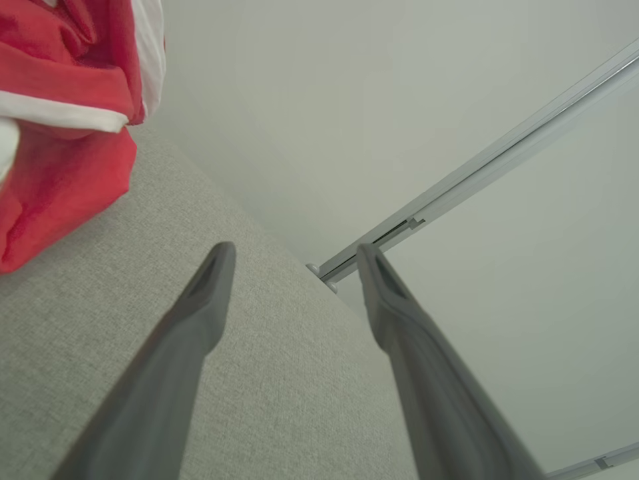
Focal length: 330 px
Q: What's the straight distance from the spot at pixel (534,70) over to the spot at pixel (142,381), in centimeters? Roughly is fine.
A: Around 74 centimetres
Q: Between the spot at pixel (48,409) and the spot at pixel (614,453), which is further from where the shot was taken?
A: The spot at pixel (614,453)
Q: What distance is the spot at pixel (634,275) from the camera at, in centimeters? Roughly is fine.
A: Around 75 centimetres
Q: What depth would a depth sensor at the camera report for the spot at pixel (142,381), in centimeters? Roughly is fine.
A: Around 6 centimetres
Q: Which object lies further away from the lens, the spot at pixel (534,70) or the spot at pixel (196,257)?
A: The spot at pixel (534,70)
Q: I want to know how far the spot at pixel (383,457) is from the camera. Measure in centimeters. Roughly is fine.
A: Around 32 centimetres
